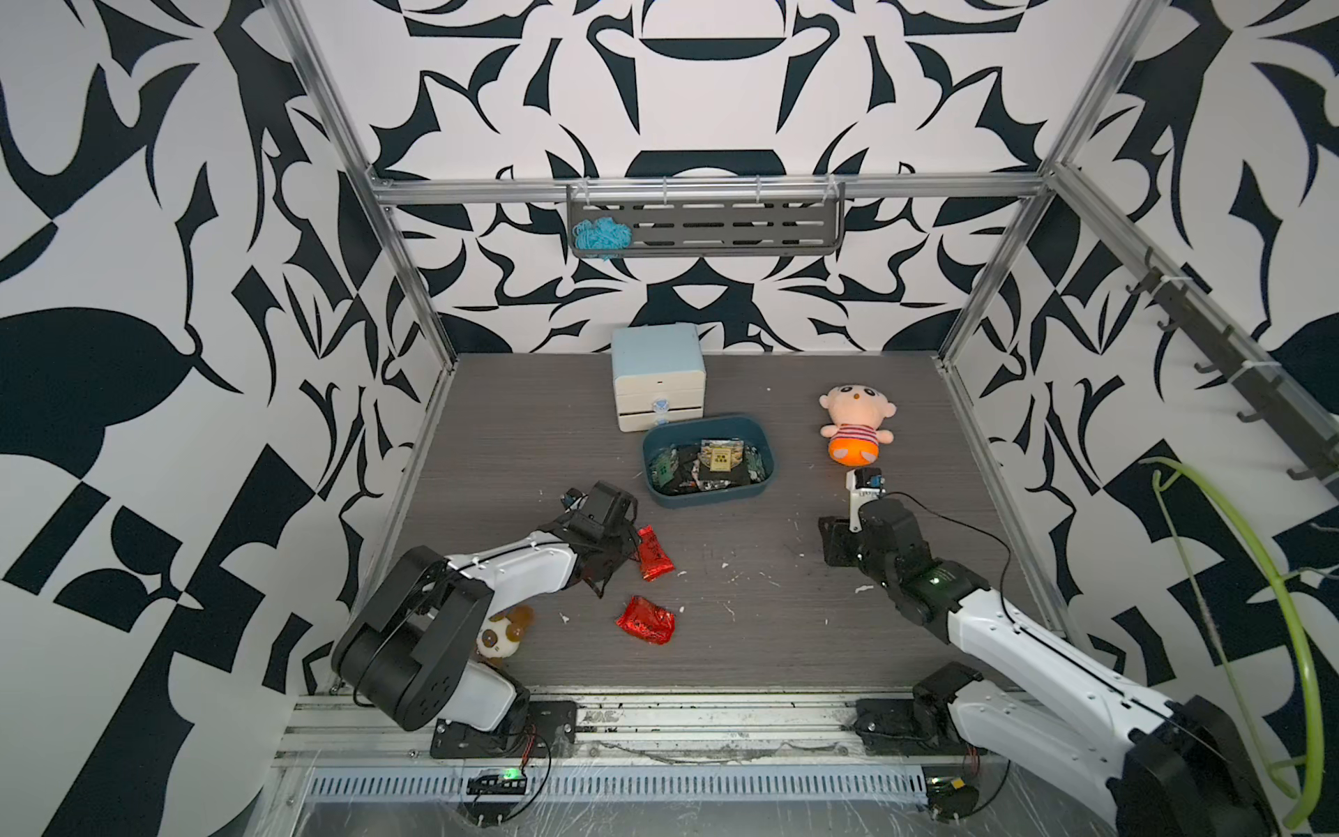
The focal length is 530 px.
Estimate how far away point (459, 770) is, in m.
0.723
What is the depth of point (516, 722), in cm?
66.0
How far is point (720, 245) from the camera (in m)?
0.983
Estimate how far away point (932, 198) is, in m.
0.979
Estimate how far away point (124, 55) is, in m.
0.553
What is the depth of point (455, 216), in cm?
99.3
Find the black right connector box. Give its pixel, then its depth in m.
(950, 799), 0.725 m
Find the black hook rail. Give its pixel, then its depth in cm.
(1295, 423), 54.8 cm
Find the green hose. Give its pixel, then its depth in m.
(1160, 479), 0.719 m
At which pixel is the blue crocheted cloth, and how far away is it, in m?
(604, 236), 0.925 m
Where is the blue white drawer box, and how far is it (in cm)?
(660, 373), 98.4 cm
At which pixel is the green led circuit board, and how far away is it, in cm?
(512, 780), 74.0 cm
